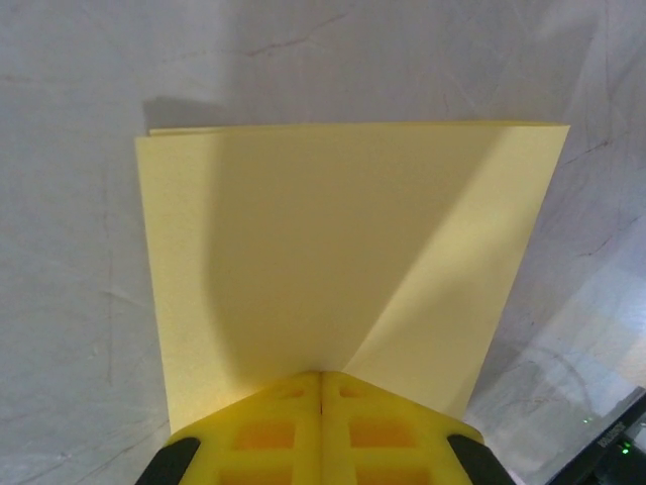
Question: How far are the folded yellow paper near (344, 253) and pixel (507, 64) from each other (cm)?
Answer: 5.2

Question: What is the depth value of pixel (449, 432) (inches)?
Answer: 2.5

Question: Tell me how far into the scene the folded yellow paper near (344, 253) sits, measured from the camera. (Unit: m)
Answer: 0.077

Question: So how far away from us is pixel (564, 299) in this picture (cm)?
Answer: 16.0

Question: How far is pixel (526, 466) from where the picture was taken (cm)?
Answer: 25.4

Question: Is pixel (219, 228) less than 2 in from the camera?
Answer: No.

